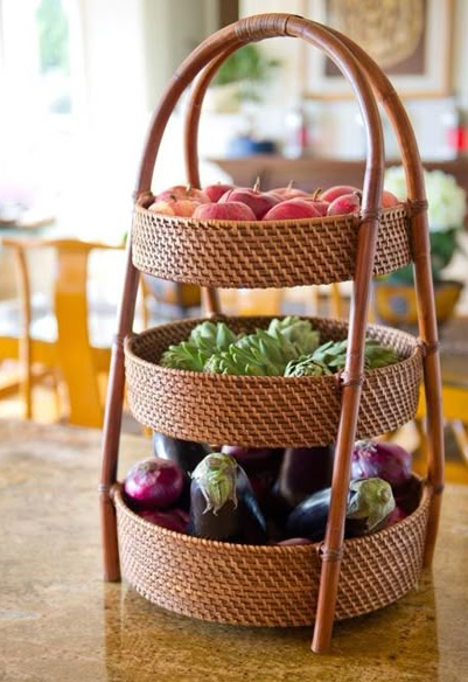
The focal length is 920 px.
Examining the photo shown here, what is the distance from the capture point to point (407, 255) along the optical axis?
830 millimetres

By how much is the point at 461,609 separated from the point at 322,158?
4174 millimetres

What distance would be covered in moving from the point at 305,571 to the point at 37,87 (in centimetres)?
564

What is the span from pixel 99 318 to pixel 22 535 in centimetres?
203

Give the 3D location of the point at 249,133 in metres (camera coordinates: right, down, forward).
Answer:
(0.08, -1.14, 5.09)

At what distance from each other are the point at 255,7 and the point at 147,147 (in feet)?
14.7

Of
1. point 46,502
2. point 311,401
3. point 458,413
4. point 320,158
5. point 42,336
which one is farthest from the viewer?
point 320,158

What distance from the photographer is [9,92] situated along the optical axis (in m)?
6.05

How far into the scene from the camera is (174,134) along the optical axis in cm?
572

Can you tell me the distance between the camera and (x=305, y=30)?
0.77 m

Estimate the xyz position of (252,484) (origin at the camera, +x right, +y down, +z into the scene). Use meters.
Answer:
(0.02, 0.14, 0.93)

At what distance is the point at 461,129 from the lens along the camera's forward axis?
4572 millimetres

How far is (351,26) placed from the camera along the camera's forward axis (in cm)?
484

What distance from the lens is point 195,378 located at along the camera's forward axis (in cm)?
78

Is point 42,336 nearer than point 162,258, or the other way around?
point 162,258

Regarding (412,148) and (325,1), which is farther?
(325,1)

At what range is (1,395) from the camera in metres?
3.53

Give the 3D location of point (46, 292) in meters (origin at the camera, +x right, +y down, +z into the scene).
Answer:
(-1.17, -0.30, 5.73)

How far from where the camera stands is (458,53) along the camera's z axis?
15.1 feet

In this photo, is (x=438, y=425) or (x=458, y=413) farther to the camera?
(x=458, y=413)

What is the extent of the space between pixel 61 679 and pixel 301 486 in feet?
0.94

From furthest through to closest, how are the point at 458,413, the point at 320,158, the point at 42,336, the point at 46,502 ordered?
the point at 320,158 → the point at 42,336 → the point at 458,413 → the point at 46,502

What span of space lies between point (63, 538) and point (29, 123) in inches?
211
